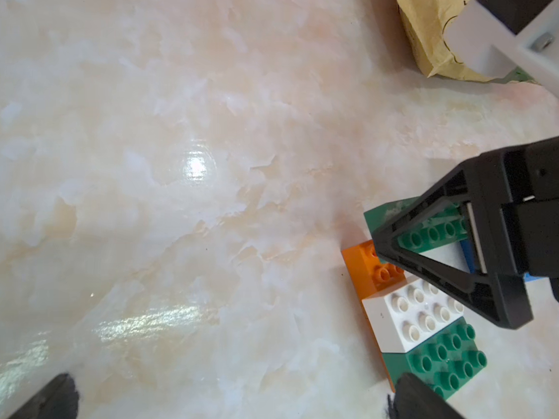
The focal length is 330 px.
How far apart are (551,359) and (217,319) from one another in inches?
13.09

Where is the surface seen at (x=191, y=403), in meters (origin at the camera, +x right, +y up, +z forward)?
(-0.047, -0.095, 0.172)

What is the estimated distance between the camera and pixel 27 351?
141 millimetres

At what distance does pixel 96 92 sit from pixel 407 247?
0.207m

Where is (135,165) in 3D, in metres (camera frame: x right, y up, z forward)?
(-0.089, 0.025, 0.193)

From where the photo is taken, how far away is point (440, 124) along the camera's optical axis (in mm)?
384

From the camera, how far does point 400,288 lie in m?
0.223

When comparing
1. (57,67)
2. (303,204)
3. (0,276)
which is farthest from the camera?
(303,204)

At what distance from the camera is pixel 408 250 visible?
197mm

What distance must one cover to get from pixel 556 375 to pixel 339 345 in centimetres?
24.7

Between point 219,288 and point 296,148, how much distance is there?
122 mm

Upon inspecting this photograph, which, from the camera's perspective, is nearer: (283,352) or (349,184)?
(283,352)

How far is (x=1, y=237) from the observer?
0.148 meters

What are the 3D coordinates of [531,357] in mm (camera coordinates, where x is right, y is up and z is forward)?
(221, -124, 332)

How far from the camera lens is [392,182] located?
0.312 meters

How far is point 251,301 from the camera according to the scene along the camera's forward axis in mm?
207

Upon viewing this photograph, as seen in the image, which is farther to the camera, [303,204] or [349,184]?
[349,184]

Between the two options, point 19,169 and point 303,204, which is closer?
point 19,169

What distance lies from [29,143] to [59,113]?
2.4 cm

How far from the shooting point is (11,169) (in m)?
0.158

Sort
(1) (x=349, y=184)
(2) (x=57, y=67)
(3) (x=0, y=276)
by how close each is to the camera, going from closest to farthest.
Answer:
(3) (x=0, y=276), (2) (x=57, y=67), (1) (x=349, y=184)

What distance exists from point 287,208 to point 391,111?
0.172 metres

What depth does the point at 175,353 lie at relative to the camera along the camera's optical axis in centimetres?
17.5
